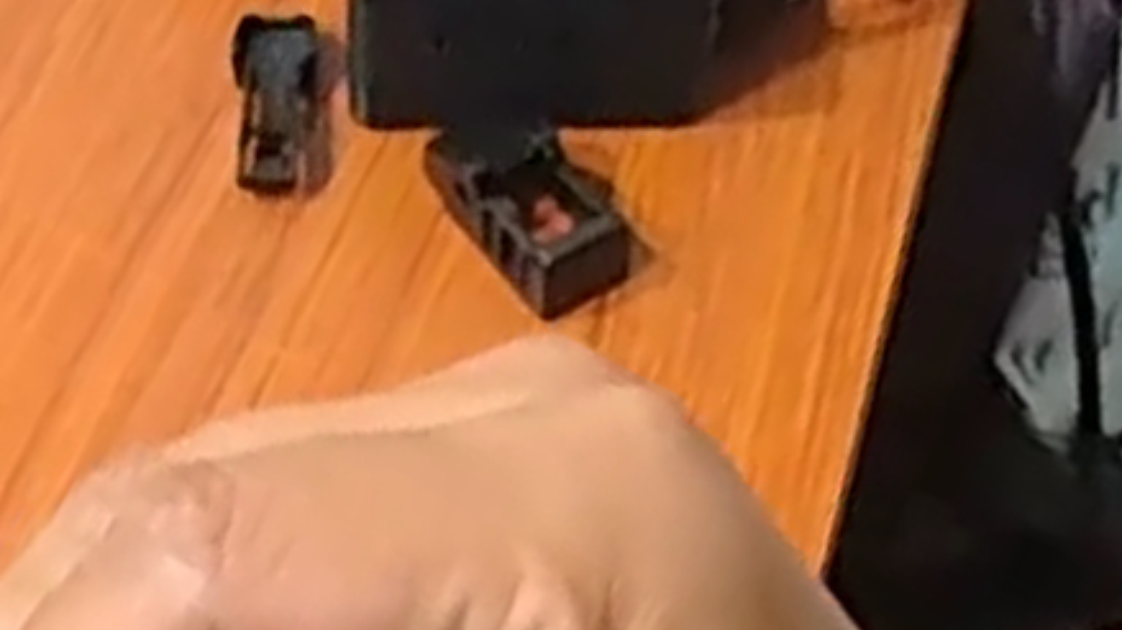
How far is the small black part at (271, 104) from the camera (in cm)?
44.9
